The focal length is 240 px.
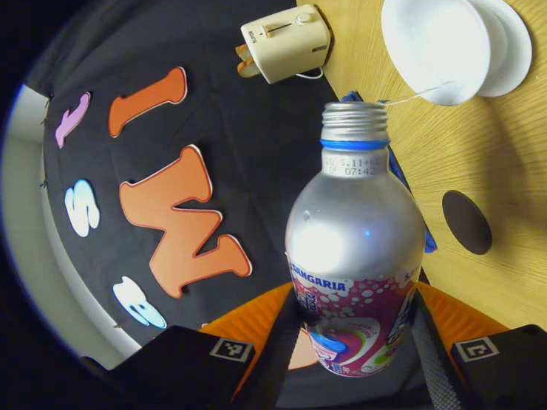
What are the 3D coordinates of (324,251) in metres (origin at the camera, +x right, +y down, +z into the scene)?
(0.019, 0.020, 0.086)

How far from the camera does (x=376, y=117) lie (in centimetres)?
7.8

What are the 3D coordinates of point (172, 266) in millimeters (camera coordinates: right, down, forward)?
(-312, 202, 639)

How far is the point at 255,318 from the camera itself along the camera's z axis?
0.108 m

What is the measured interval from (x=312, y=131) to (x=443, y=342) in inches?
22.80

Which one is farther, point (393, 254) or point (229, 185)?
point (229, 185)

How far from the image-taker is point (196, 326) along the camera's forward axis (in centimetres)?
67.0

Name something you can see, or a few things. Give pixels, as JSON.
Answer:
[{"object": "white saucer", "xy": [514, 46]}, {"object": "silver water bottle", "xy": [354, 244]}, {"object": "cup", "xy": [435, 41]}, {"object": "dark round coaster", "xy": [466, 221]}]

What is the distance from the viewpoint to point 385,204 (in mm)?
82

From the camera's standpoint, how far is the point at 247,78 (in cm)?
50.4

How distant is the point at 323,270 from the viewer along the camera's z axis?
0.289ft

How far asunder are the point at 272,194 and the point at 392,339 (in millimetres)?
508

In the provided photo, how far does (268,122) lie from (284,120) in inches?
1.64

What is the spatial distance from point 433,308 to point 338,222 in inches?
2.97

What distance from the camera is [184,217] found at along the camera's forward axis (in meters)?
0.614

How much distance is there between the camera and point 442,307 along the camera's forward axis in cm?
8.7

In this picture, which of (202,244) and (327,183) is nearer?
(327,183)

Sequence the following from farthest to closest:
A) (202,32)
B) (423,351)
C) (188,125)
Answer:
1. (188,125)
2. (202,32)
3. (423,351)
